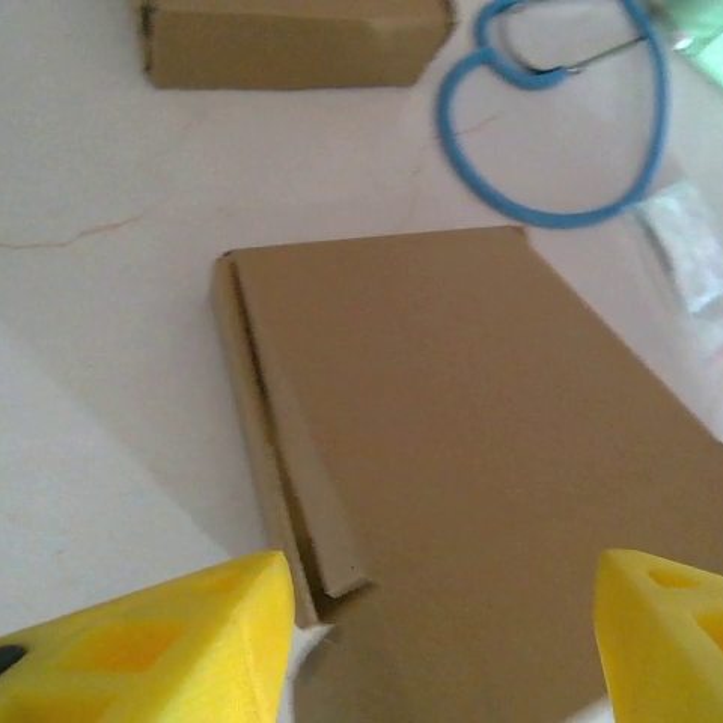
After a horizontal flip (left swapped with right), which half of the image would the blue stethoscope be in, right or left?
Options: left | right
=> left
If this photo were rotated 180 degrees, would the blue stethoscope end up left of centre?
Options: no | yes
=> yes
